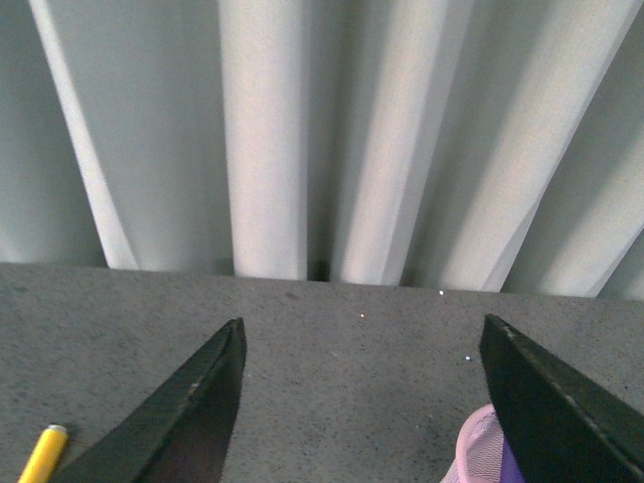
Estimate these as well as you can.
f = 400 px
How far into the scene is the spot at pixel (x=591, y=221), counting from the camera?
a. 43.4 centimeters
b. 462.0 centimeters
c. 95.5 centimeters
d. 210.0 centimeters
a.

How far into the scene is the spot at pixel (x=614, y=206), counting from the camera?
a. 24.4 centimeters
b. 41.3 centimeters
b.

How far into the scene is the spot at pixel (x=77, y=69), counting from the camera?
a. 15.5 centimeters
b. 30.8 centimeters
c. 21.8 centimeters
b.

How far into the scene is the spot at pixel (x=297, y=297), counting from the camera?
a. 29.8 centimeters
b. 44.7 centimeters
b.

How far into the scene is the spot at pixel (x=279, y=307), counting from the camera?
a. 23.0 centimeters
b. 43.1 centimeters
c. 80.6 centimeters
b.

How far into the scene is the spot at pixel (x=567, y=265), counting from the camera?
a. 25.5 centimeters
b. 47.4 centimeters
b.

